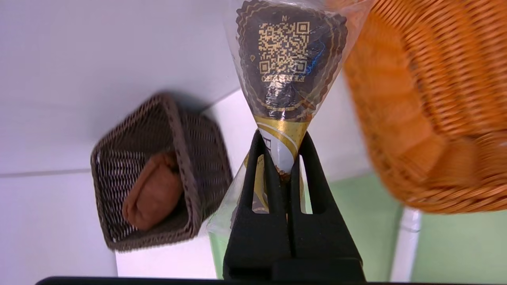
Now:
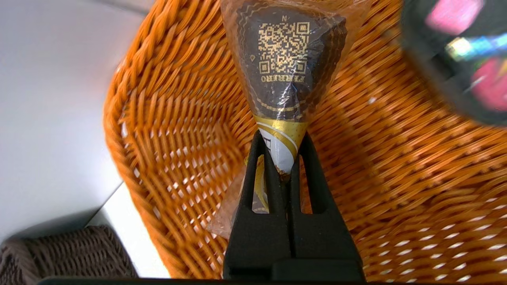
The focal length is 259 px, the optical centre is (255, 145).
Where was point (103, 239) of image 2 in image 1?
[213, 128]
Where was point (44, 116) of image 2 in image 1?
out of view
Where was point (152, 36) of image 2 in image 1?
out of view
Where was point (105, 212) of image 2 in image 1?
[215, 110]
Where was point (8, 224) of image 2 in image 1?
[172, 77]
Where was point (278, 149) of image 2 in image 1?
moved
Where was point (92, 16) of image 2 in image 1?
out of view
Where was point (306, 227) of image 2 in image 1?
on the gripper
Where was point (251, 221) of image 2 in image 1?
on the gripper
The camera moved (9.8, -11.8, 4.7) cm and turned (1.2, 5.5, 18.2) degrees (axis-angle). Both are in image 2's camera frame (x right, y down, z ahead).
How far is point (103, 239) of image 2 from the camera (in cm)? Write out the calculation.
Match in image 1: (213, 128)
Lens distortion: small
Without the rotation = (213, 128) rotated by (-1.2, -5.5, -18.2) degrees = (185, 151)
Disparity in y = 151 - 239 = -88 px
Pixels from centre = 151 - 145 = 6 px
Depth = (focal length * move down - pixels from centre * move ahead) / disparity = (259 * (-11.8) - 6 * 4.7) / (-88) = (-3056.2 - 28.2) / (-88) = -3084.4 / (-88) = 35.1 cm
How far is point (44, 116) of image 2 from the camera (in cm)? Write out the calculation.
Match in image 1: out of view, so can't triangulate
Depth by eye: about 15.6 cm
